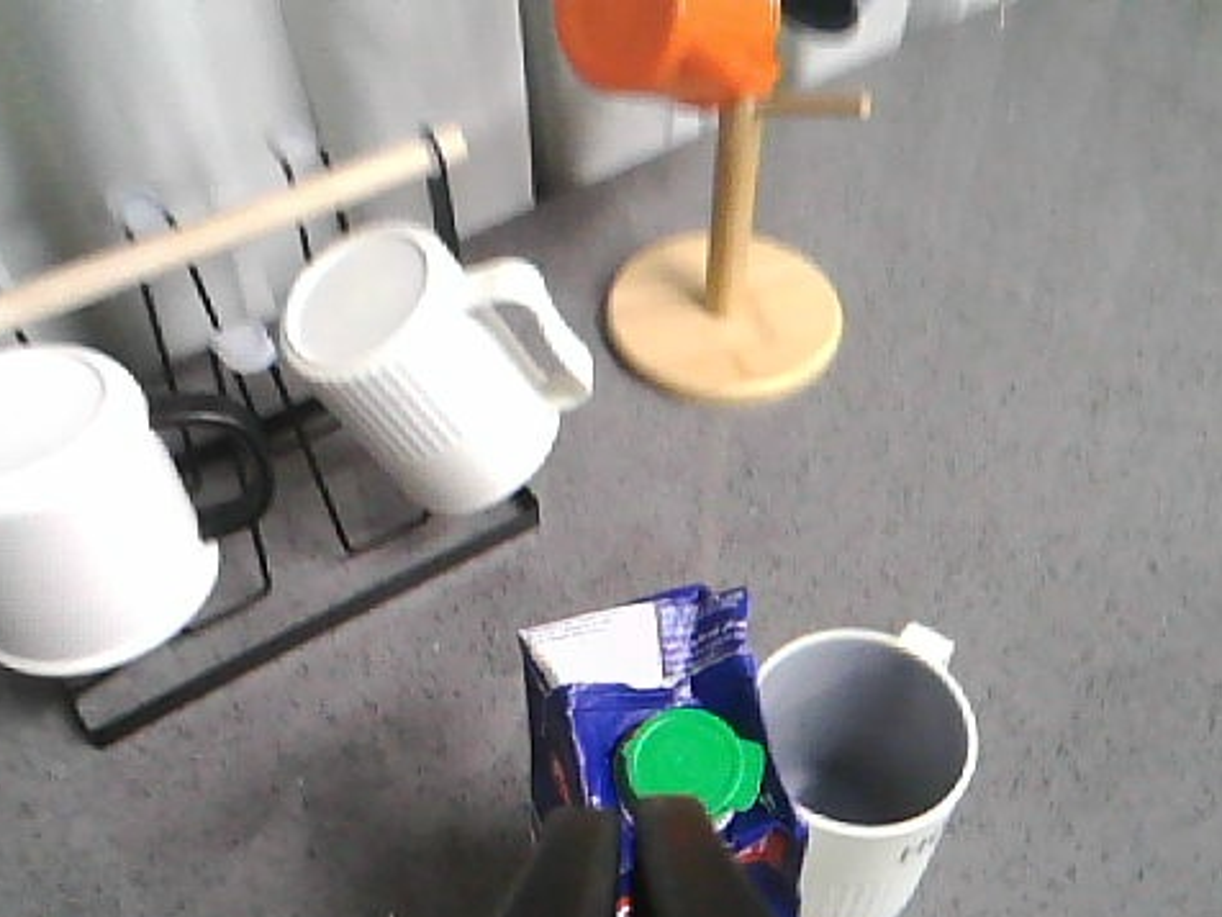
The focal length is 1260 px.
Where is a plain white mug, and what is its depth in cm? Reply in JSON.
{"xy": [37, 486], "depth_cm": 41.8}
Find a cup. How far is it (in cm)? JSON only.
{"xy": [871, 725], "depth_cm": 49.2}
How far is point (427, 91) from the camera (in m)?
0.684
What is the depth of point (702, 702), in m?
0.336
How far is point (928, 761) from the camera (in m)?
0.466
